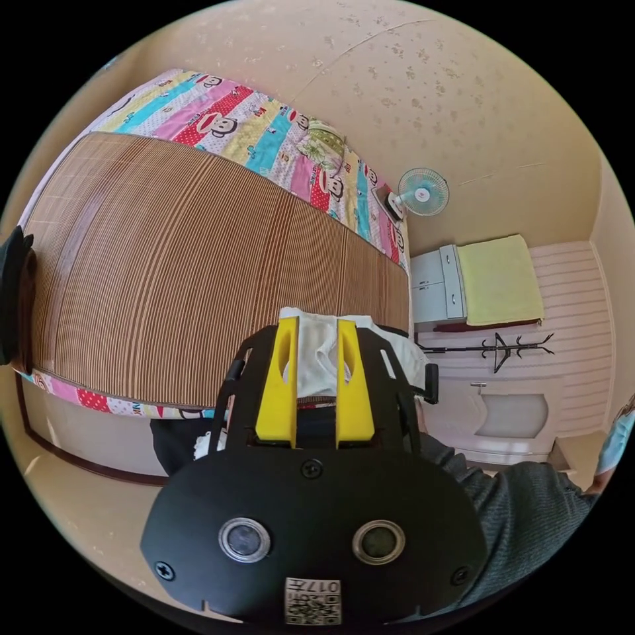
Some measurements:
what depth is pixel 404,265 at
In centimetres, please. roughly 109.5 centimetres
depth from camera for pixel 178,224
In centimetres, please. roughly 35.5 centimetres
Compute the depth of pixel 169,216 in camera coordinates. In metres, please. roughly 0.334 metres
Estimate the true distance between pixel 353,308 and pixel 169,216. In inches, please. roughly 27.7 inches
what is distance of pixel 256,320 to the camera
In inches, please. roughly 19.4 inches
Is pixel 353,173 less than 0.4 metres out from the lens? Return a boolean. false
